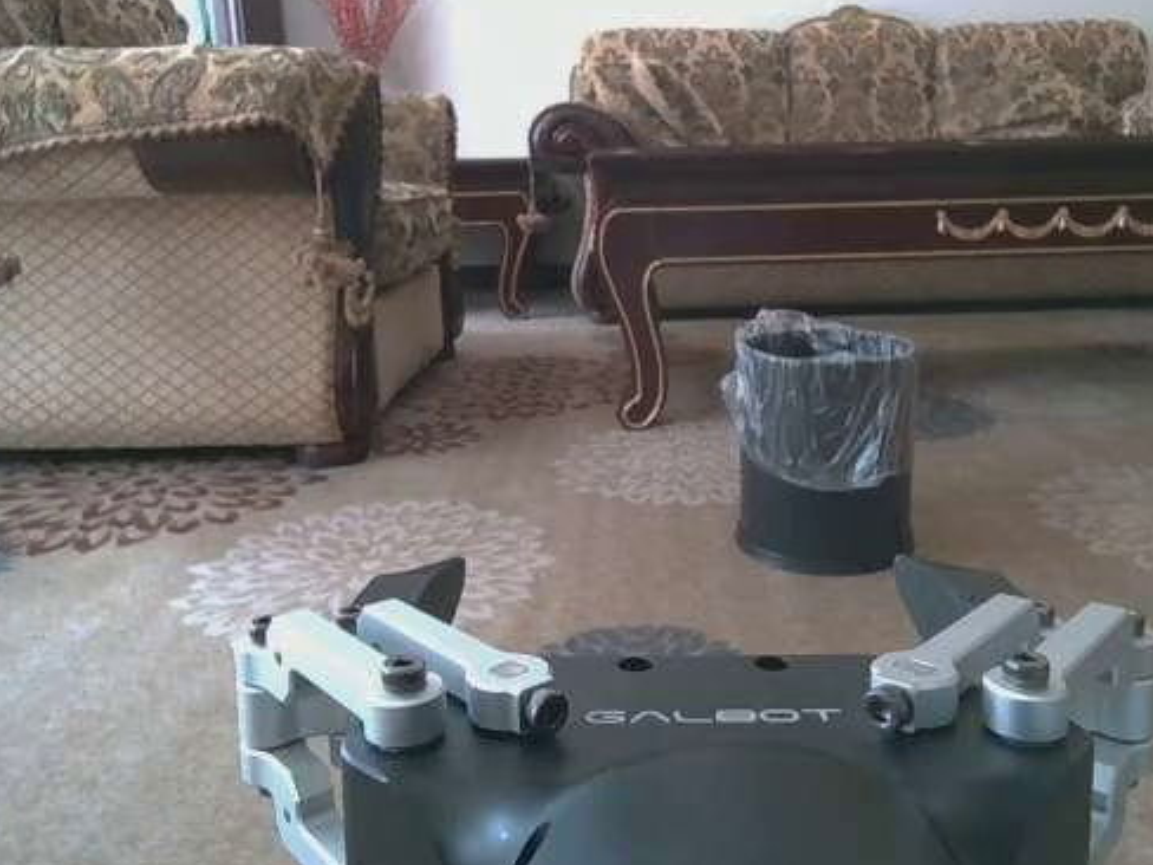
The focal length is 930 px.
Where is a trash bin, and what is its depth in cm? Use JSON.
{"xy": [816, 391], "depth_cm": 105.9}
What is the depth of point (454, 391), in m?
2.044
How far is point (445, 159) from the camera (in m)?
2.200
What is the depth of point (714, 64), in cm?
326.2
